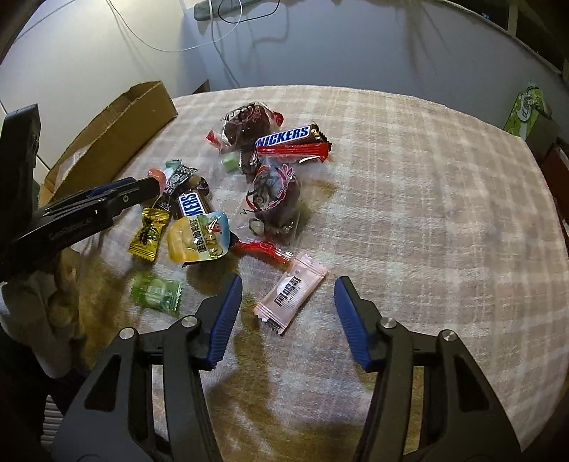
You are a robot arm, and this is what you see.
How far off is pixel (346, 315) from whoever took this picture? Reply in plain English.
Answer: Depth: 3.7 in.
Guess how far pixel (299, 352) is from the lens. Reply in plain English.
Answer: Maybe 4.4 in.
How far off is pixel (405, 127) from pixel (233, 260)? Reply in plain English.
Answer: 8.5 in
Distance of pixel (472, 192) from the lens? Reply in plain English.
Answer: It's 5.7 in away.
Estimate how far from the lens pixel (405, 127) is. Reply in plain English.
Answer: Around 7.7 in.
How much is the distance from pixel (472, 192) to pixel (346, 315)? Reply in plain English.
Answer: Approximately 6.5 in.
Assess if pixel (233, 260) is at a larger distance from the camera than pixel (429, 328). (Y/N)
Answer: Y
